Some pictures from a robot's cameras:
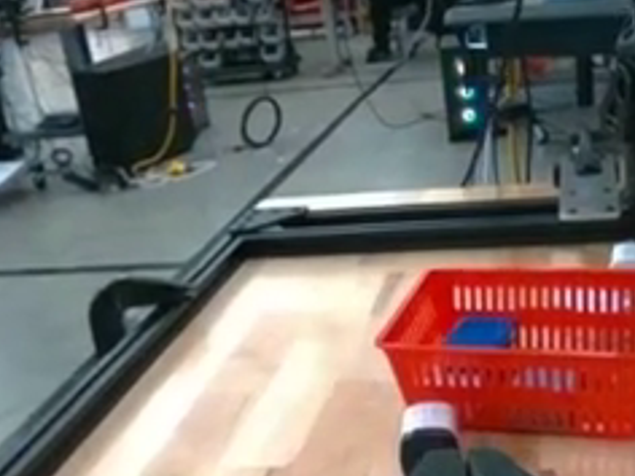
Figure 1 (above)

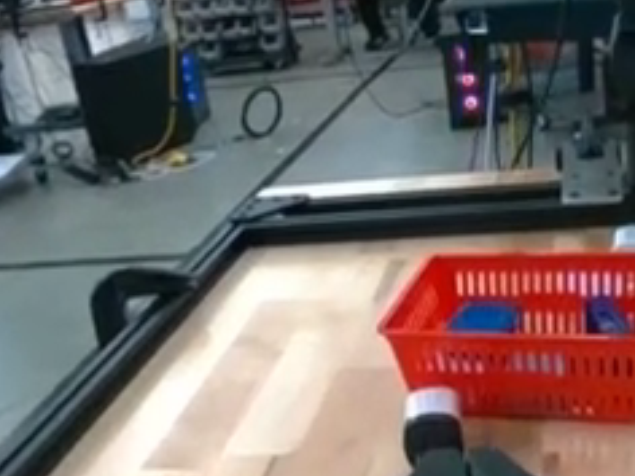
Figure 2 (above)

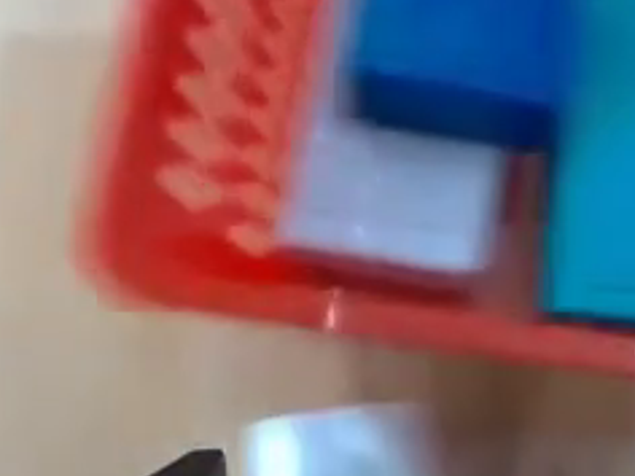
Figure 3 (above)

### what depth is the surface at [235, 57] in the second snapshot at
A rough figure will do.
Roughly 5.5 meters from the viewpoint.

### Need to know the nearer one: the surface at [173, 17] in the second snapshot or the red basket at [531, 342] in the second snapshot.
the red basket at [531, 342] in the second snapshot

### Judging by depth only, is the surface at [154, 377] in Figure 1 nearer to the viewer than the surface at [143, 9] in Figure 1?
Yes

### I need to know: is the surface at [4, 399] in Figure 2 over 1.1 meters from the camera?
Yes

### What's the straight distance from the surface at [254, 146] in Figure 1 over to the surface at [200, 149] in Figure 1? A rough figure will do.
My estimate is 0.3 meters.

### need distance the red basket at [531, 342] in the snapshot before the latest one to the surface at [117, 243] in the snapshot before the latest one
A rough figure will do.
My estimate is 3.1 meters.

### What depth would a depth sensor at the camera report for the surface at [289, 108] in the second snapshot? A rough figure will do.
Looks like 4.9 meters.

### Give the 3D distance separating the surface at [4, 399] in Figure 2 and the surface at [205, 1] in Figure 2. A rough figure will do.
The distance is about 3.5 meters.

